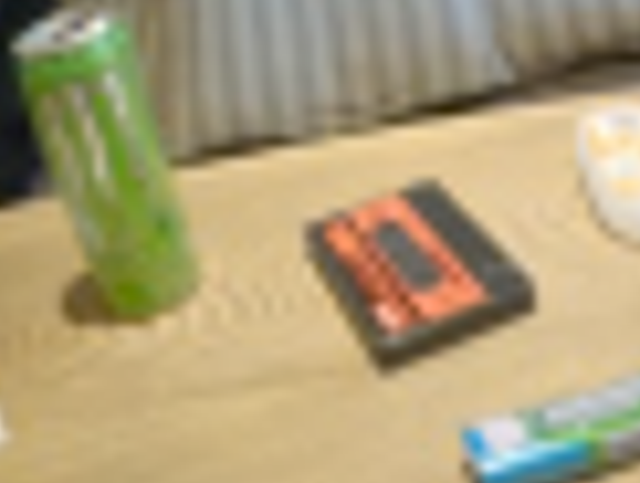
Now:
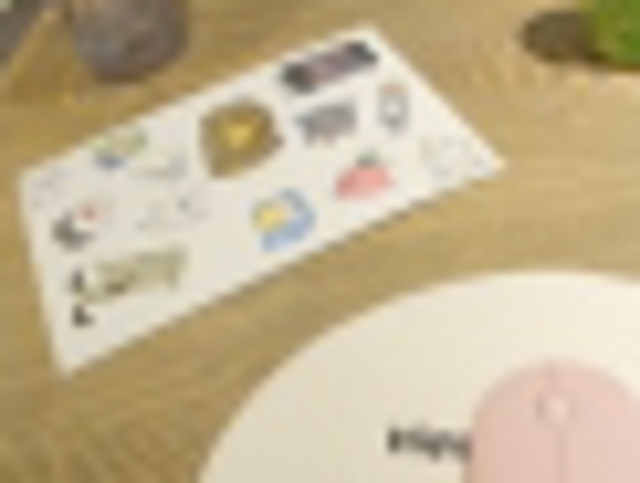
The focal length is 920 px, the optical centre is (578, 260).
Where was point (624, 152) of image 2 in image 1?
[104, 410]
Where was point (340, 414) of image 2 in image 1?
out of view
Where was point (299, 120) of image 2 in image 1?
out of view
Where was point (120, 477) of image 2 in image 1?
out of view
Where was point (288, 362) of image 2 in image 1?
out of view
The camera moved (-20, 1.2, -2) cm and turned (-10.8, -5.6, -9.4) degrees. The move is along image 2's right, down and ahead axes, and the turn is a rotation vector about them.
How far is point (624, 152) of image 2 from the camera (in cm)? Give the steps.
Same point in image 1: (104, 410)
Lens distortion: too large to triangulate
Depth ≈ 41.6 cm
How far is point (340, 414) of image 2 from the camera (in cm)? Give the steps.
Same point in image 1: out of view, so can't triangulate
Depth ≈ 31.4 cm
